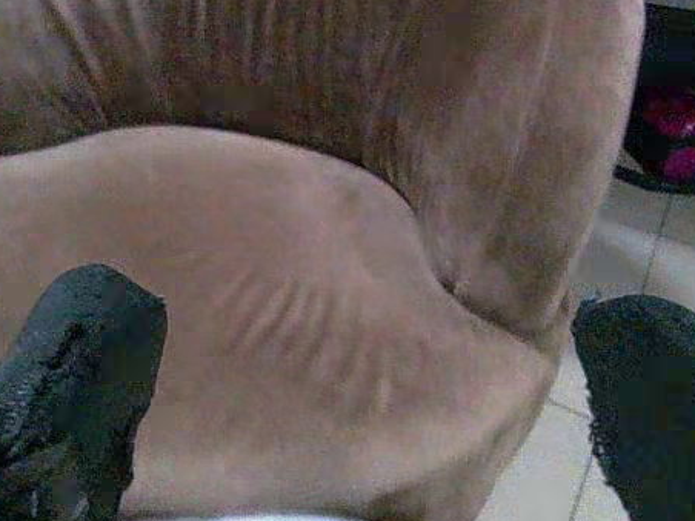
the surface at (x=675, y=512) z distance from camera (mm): 81
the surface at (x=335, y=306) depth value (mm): 540
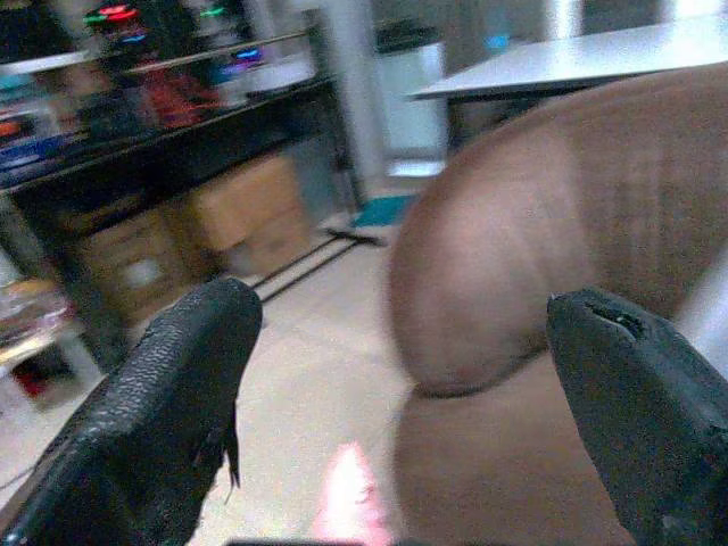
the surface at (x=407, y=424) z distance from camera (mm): 656
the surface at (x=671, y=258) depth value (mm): 632
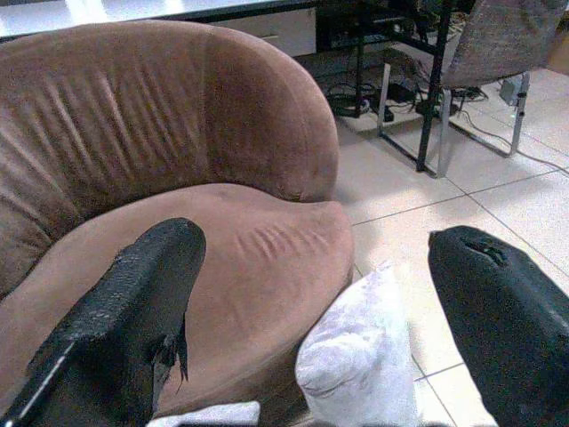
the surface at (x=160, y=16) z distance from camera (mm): 845
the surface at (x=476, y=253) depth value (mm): 80
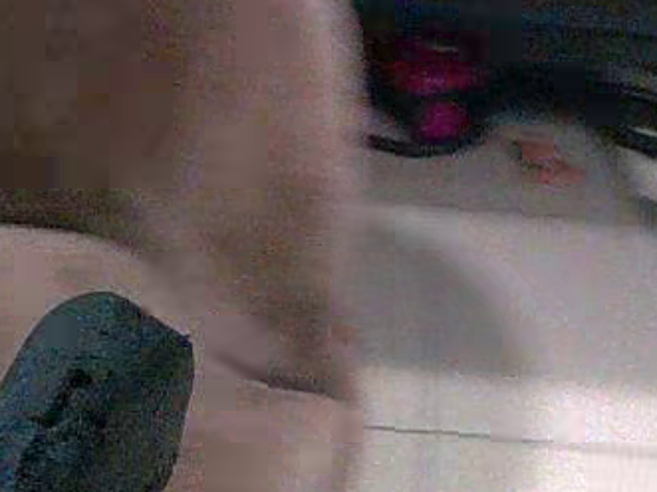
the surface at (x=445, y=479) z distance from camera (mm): 986
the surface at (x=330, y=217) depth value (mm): 569
